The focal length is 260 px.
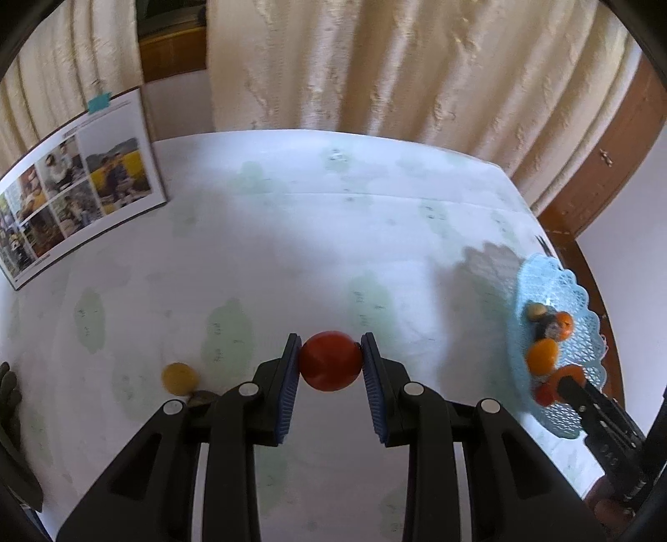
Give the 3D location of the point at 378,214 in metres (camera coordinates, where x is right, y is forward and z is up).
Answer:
(0.054, 0.281, 0.068)

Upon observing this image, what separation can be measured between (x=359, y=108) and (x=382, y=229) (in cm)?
38.6

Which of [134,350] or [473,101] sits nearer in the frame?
[134,350]

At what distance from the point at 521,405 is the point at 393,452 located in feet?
0.517

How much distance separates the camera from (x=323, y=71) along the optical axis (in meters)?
0.355

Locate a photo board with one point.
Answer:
(79, 188)

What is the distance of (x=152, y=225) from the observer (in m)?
0.227

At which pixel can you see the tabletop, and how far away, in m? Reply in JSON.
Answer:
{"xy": [317, 234], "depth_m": 0.253}

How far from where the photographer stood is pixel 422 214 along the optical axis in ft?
0.974

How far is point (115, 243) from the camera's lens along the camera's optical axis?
20.8 centimetres

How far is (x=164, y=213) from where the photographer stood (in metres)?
0.237

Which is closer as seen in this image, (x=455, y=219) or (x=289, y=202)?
(x=289, y=202)

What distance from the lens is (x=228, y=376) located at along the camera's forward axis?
0.174 metres

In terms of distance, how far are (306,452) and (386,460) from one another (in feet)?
0.207

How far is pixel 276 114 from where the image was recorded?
481 mm

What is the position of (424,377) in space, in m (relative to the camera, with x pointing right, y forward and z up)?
(0.080, 0.198, -0.088)

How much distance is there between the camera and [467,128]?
59.3cm

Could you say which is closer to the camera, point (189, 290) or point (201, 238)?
point (189, 290)

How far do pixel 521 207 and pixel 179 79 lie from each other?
30.76 inches
